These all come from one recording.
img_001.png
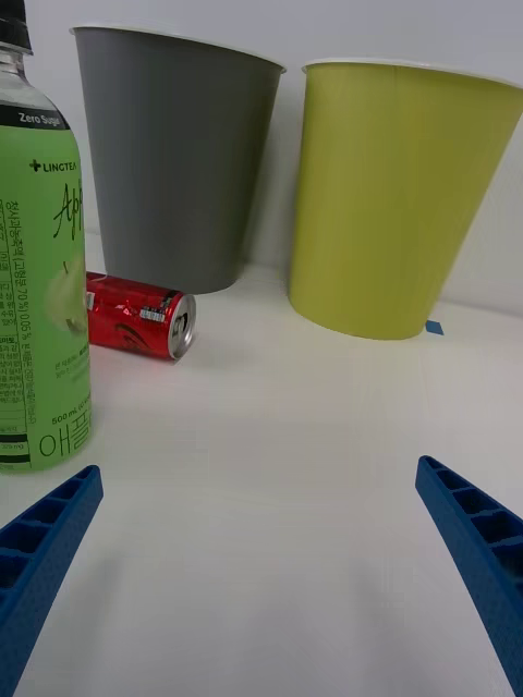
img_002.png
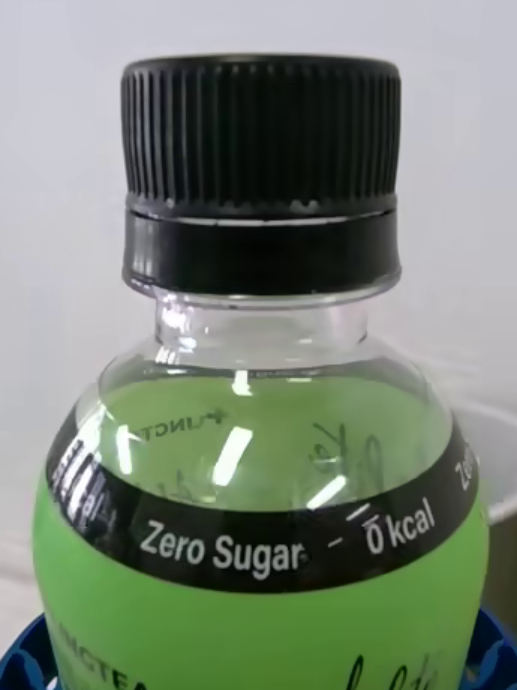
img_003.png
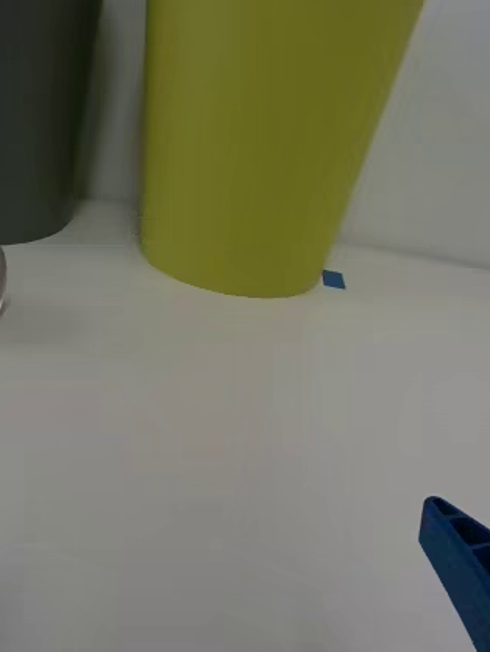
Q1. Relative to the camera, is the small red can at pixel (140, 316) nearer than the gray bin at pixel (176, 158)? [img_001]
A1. yes

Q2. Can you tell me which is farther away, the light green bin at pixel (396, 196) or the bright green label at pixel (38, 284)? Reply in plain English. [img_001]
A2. That's the light green bin.

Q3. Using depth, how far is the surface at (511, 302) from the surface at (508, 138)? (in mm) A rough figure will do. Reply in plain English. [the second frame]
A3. Estimated: 90 millimeters.

